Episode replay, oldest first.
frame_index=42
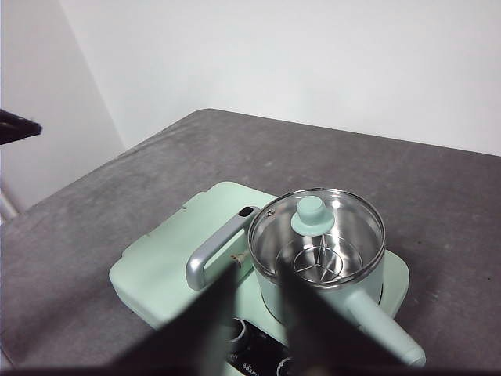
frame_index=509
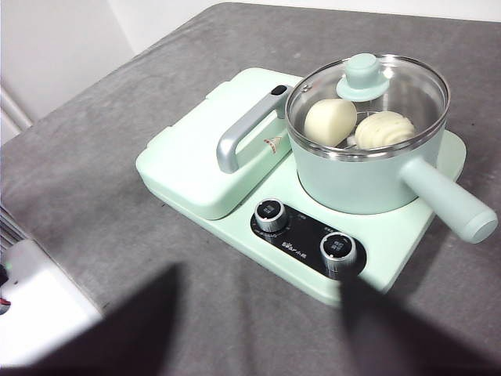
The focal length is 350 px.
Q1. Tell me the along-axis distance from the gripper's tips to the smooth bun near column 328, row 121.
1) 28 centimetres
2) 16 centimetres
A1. 1

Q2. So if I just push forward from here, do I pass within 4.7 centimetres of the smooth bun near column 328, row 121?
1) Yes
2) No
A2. 2

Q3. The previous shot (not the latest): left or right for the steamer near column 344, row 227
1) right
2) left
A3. 1

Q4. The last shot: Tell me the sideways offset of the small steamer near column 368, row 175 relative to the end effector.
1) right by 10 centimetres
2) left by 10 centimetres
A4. 1

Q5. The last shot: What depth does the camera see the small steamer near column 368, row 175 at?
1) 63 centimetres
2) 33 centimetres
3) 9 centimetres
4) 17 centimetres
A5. 2

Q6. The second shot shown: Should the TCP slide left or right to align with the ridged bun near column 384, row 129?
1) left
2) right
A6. 2

